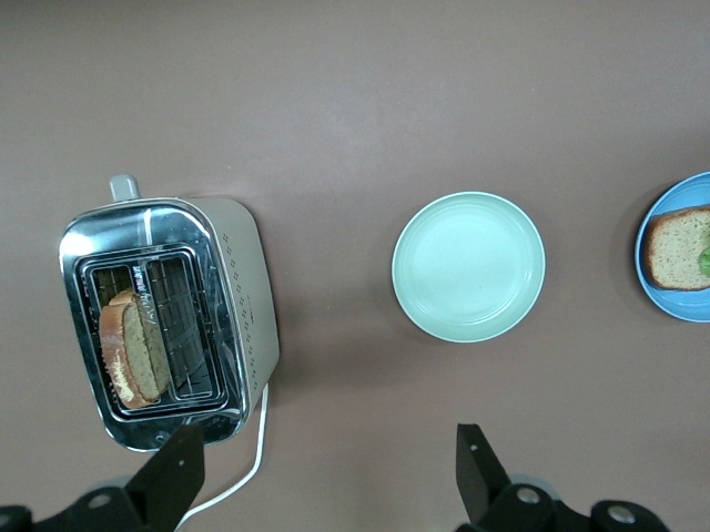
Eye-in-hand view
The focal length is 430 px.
Prompt: Starting at the middle of the photo, does the path to the blue plate at (691, 193) head away from or towards the left border?
A: away from
B: towards
Response: A

Prompt: In a left-right mirrored copy of this photo, which side shows the toaster, left or right?
A: left
B: right
Response: B

